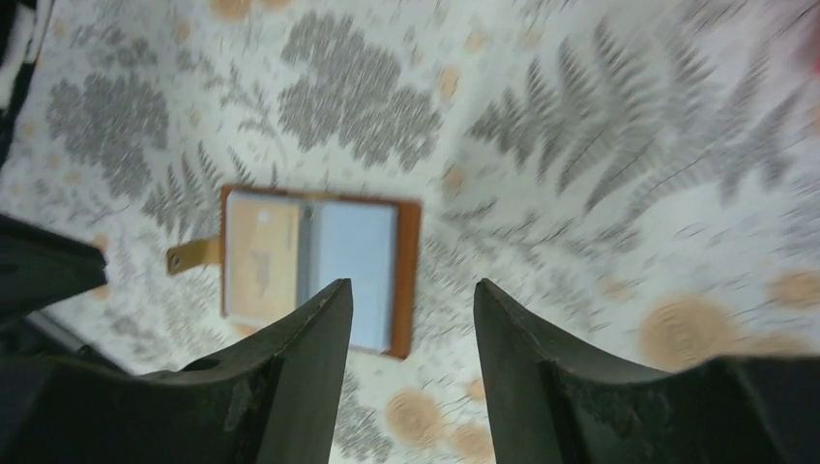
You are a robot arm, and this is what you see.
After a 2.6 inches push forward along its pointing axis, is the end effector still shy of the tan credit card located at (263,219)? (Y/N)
Y
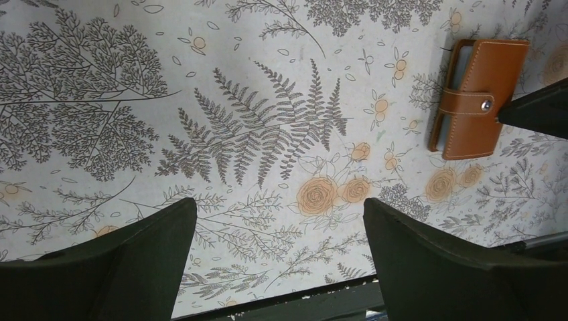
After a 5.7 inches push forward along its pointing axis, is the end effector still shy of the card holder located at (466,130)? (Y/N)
N
